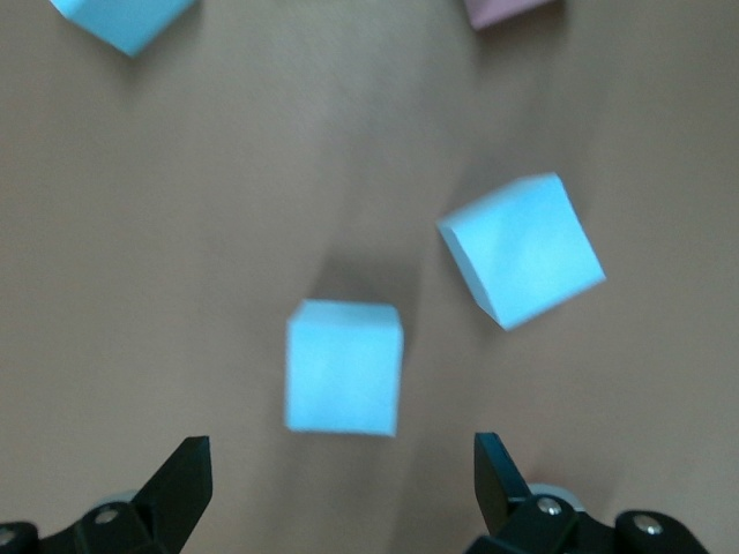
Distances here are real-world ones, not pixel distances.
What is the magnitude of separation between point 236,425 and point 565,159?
0.279m

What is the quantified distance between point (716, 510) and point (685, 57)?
31.4 centimetres

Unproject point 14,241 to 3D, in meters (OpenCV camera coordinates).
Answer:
(-0.230, -0.024, 0.285)

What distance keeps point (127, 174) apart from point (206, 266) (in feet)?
0.243

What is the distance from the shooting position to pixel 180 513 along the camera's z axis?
0.408ft

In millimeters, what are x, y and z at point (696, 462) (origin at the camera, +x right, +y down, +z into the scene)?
(232, 131, 316)

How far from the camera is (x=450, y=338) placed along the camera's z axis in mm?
299

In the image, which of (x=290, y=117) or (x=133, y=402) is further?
(x=133, y=402)

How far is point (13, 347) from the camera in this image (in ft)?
0.973

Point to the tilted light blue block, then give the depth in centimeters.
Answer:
(522, 249), 23.1 centimeters

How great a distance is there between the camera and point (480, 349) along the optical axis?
0.300 meters

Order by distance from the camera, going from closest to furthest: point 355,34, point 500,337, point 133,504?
point 133,504
point 355,34
point 500,337

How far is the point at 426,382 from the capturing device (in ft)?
0.995

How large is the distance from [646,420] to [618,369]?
1.75 inches

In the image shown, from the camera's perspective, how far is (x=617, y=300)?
0.969ft

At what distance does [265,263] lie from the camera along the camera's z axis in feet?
0.947

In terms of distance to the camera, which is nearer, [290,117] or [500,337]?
[290,117]

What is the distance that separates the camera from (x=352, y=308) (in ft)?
0.917
